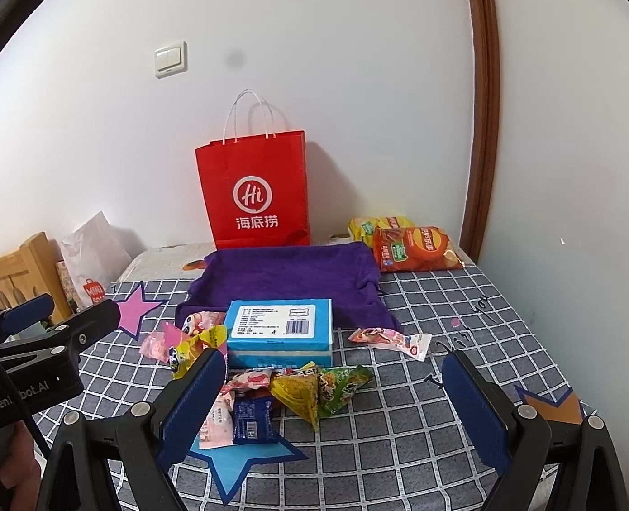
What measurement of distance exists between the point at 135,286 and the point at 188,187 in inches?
11.31

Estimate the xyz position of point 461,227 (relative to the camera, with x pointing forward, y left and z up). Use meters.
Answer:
(0.768, -0.447, 0.091)

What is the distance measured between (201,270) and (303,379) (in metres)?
0.421

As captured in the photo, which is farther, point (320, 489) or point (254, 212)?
point (254, 212)

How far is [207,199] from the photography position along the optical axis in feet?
1.896

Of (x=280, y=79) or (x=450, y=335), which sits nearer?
(x=450, y=335)

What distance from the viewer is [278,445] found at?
262 millimetres

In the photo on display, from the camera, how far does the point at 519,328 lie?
0.380 meters

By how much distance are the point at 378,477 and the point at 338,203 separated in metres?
0.622

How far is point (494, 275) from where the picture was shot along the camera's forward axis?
0.668 meters

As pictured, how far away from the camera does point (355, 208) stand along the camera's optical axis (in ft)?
2.391

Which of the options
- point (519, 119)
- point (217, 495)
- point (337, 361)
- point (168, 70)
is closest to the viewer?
point (217, 495)

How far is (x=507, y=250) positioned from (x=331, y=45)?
0.678 metres

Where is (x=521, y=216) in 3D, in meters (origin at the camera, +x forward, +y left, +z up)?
(0.532, -0.497, 0.104)

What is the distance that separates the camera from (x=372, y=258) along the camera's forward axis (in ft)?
1.794

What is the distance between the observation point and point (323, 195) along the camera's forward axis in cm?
70.8

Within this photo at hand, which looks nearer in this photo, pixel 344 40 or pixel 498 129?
pixel 344 40

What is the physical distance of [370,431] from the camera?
0.893 feet

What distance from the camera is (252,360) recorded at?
36.5cm

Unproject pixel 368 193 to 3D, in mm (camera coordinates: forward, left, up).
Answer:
(710, -140, 164)

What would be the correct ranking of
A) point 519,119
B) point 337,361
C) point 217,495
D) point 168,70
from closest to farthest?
point 217,495, point 337,361, point 519,119, point 168,70

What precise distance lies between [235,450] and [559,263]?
662 mm

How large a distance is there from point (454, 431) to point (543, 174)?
0.546m
